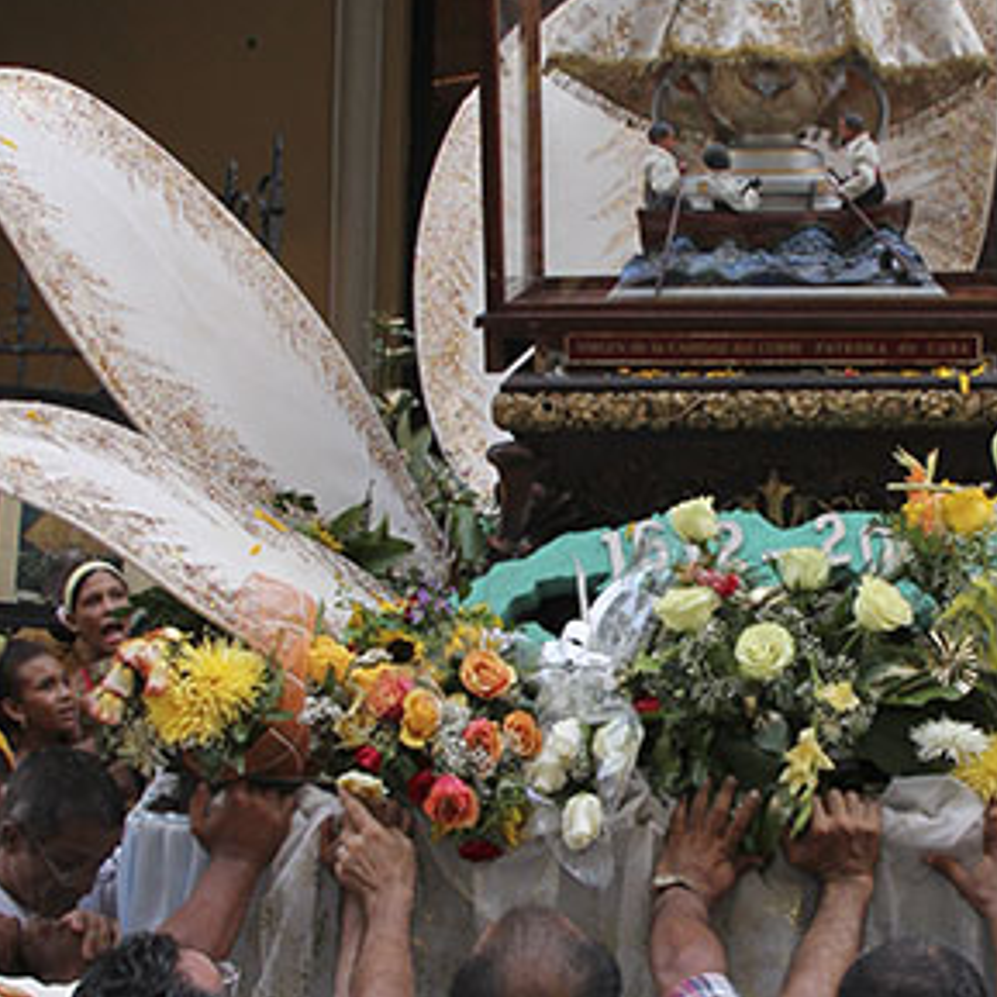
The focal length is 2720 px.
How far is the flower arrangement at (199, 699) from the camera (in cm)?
402.0
